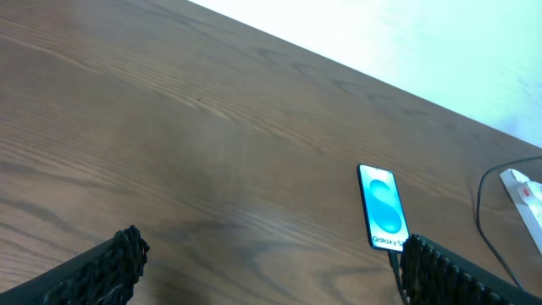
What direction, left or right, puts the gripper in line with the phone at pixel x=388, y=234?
right
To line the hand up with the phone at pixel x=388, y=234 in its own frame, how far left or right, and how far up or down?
183 mm right and 237 mm down
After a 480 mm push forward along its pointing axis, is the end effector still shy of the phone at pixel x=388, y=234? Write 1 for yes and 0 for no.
0
